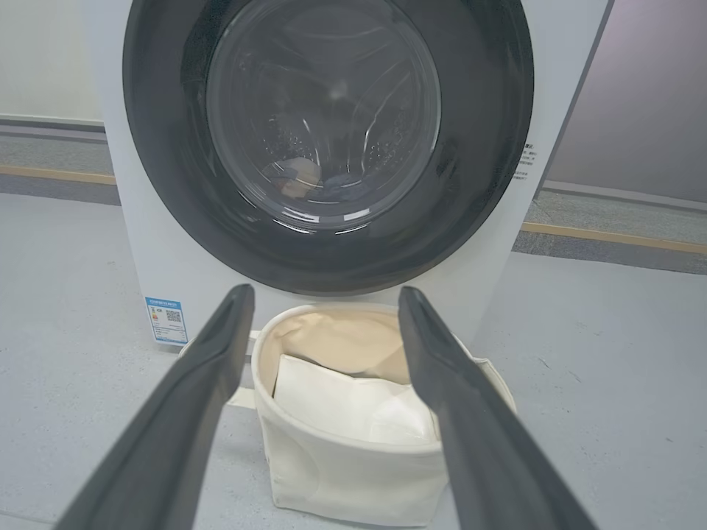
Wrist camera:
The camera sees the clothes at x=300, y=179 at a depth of 55.5 centimeters.
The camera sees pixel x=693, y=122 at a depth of 123.5 centimeters.
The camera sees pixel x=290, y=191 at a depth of 58.3 centimeters.
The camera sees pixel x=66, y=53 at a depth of 130.6 centimeters.
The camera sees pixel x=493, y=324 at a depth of 90.1 centimeters.
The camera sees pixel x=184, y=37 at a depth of 38.2 centimeters.
